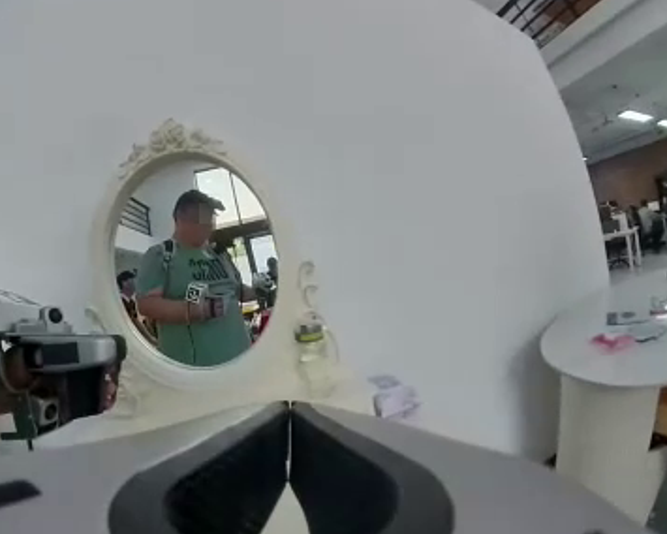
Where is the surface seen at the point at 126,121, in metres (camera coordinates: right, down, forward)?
(-0.567, -0.417, 0.618)

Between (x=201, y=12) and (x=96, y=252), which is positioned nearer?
(x=96, y=252)

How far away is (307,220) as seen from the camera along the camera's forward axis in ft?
2.435

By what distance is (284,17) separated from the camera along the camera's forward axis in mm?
768

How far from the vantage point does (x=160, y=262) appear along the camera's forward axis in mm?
657

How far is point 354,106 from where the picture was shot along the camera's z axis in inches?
31.66

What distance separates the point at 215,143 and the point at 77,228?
0.445 m

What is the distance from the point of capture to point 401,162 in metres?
0.835

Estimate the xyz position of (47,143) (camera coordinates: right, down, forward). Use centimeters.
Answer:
(-83.0, -37.5, 55.1)

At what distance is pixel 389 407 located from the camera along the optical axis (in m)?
0.630

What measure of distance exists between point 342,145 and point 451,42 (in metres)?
0.755

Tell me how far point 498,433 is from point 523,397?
6.51 inches

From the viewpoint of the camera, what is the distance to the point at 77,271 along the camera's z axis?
57.5cm

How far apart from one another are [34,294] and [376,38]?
137.4 centimetres

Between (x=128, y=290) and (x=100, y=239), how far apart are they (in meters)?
0.155

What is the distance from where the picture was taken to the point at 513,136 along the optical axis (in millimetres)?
1005

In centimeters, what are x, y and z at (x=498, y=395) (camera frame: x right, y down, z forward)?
(60.1, 45.3, 92.3)

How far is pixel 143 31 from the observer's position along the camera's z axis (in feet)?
2.083

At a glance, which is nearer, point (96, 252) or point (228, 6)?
point (96, 252)

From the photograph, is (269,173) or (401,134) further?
(401,134)

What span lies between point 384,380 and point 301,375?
224 millimetres
